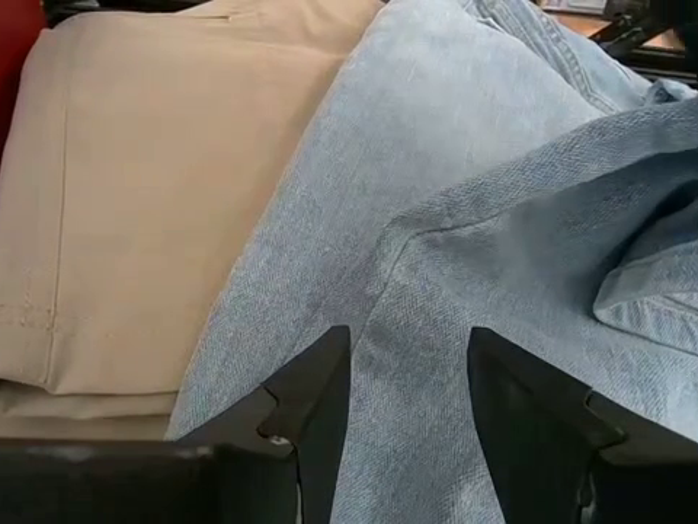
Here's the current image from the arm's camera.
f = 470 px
estimated depth of the surface at (13, 290)	13.9 cm
estimated depth of the smooth tan garment located at (144, 219)	16.3 cm
farther from viewpoint the surface at (420, 355) vs the surface at (67, 89)	The surface at (67, 89)
